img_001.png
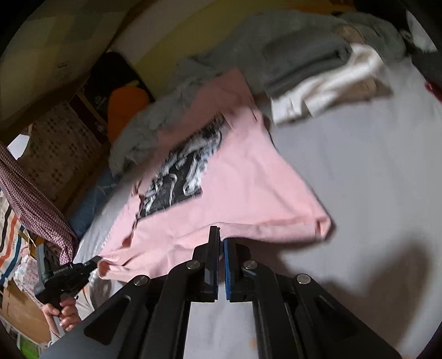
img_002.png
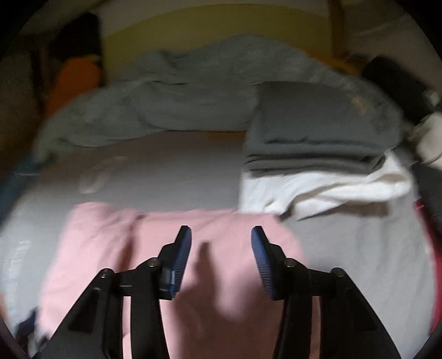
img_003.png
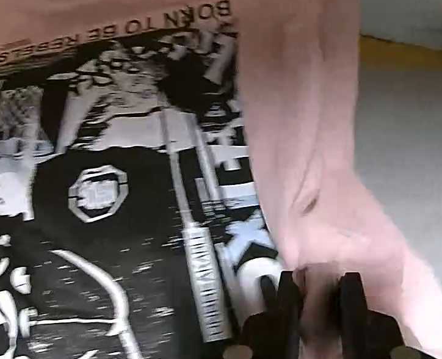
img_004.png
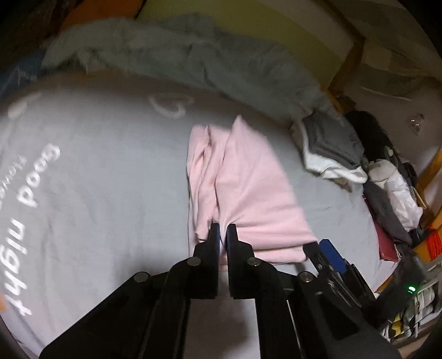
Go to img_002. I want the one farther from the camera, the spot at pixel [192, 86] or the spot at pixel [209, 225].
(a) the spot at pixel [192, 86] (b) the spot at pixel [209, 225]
a
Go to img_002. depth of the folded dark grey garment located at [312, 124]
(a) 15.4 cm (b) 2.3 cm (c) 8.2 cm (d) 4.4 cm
a
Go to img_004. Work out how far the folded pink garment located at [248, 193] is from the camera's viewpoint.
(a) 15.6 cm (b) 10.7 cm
a
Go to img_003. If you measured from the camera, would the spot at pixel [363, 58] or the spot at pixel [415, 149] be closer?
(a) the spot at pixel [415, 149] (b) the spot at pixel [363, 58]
a
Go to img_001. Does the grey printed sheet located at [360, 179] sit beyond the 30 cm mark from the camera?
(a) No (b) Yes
a
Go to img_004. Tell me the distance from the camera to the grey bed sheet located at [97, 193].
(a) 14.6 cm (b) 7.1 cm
a
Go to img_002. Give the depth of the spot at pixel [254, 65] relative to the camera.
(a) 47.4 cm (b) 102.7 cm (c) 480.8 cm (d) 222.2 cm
a
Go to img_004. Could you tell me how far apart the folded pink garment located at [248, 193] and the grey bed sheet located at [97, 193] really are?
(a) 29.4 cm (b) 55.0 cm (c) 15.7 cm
c
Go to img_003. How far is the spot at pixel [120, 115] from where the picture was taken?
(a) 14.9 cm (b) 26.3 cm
b
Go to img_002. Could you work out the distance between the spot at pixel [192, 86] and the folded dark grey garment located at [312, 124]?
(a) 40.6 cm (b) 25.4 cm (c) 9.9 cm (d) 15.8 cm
a
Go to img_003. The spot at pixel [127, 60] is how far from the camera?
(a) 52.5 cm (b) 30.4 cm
b
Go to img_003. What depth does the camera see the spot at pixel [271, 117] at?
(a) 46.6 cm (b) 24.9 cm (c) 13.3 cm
b
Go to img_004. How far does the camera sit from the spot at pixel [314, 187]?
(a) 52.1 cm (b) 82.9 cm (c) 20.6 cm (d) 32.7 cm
d
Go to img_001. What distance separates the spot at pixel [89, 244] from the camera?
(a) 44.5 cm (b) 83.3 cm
a
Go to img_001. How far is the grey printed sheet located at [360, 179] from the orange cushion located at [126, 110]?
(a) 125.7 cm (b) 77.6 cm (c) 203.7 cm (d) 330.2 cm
a
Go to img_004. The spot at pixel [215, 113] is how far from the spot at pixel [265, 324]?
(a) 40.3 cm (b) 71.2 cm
a
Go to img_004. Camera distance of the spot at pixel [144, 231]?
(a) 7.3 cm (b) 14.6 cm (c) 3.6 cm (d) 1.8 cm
b
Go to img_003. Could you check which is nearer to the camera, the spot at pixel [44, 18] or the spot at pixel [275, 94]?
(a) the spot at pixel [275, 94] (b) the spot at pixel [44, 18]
a
